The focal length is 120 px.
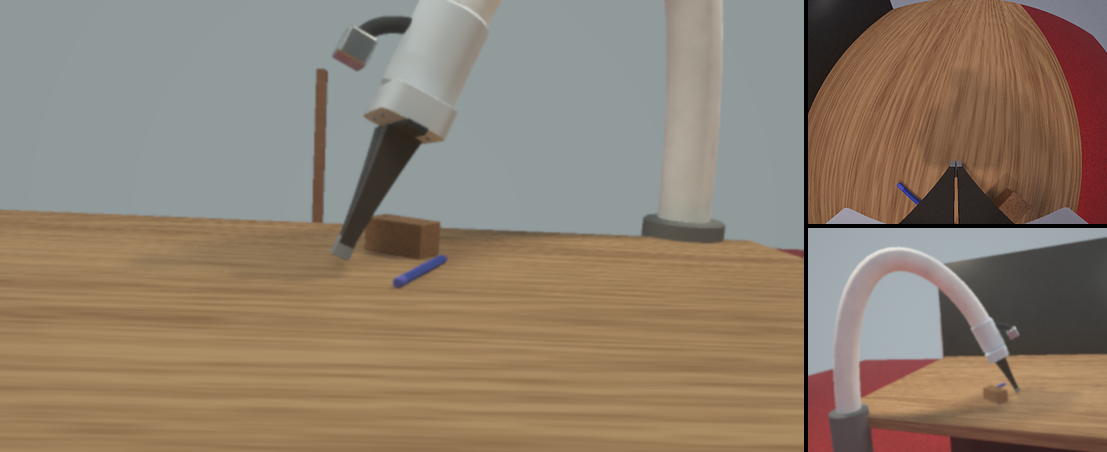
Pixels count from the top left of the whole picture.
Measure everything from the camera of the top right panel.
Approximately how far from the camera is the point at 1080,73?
1.12 metres

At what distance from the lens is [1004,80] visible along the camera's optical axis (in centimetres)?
19.9

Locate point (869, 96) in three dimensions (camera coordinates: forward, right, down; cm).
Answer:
(21.2, -18.5, -3.2)

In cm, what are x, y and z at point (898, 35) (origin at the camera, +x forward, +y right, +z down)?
(31.9, -19.4, -25.1)

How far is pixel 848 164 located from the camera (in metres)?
0.15

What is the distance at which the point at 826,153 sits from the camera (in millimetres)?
161

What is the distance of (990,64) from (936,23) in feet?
0.83

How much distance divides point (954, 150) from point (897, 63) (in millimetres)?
229

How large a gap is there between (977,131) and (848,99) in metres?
0.30

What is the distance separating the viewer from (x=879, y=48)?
298 mm

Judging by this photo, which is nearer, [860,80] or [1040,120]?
[1040,120]

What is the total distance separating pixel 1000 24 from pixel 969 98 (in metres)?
0.29

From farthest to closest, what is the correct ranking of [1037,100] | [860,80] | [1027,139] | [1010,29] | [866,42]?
[866,42] > [1010,29] > [860,80] > [1037,100] > [1027,139]

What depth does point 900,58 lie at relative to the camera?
255 mm

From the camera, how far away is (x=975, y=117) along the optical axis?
174mm

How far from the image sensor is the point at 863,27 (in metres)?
0.42

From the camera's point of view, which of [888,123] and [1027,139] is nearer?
[1027,139]
